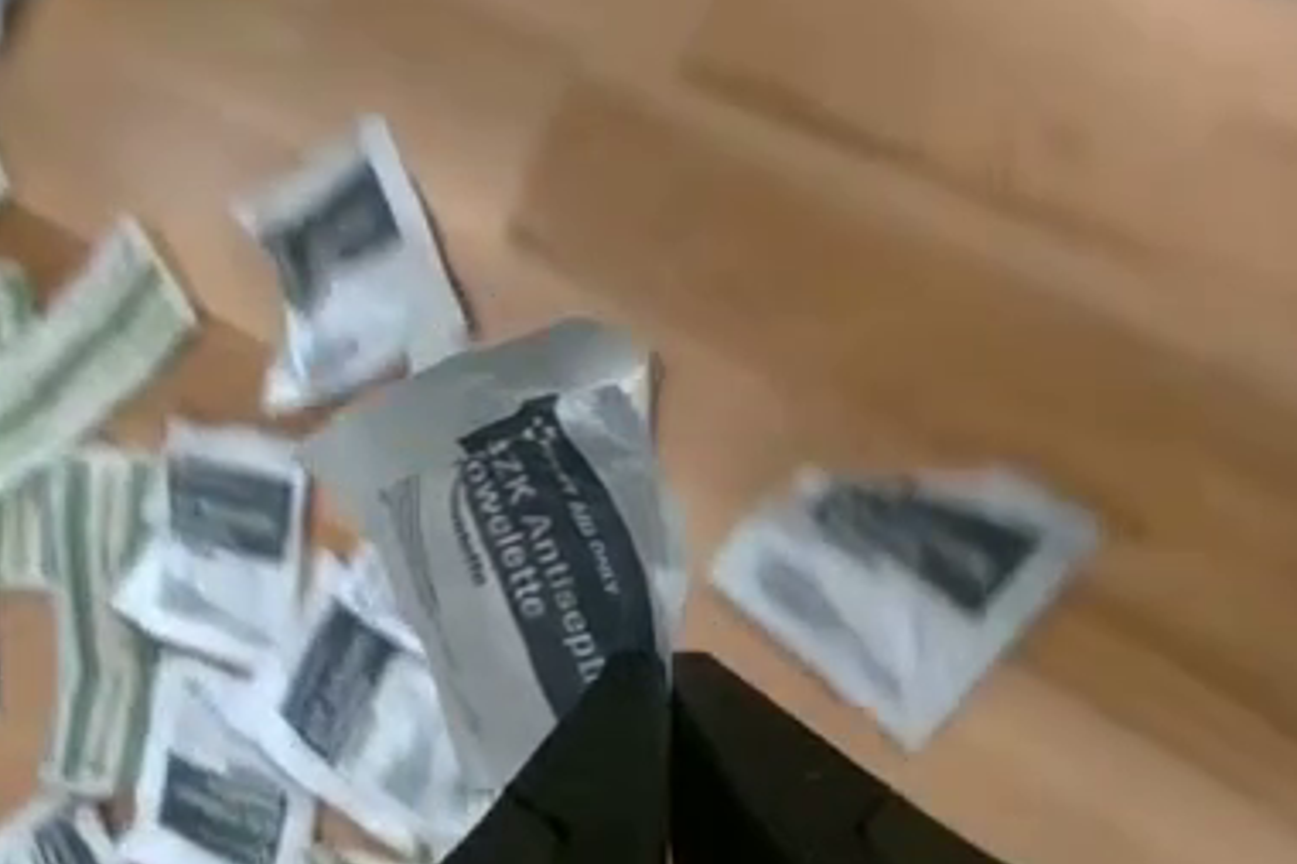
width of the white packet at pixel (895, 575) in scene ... 0.045 m
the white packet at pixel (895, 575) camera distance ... 0.201 m
